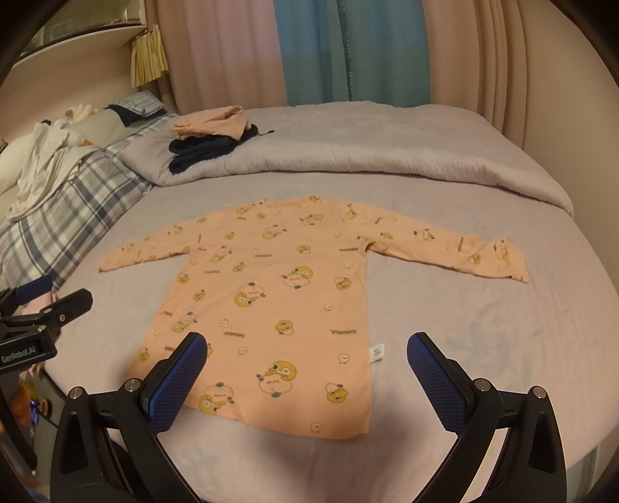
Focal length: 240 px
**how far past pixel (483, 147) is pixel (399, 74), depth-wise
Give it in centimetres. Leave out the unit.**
32.3

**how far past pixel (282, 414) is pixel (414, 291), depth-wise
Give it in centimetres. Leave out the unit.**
10.8

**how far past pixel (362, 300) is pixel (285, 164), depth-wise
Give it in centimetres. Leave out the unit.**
27.7

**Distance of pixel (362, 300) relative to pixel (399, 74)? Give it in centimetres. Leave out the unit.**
114.0

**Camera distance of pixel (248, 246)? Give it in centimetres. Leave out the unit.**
45.0

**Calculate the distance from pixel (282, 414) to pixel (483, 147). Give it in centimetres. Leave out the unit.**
80.6

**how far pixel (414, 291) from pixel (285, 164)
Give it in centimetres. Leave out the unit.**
47.8

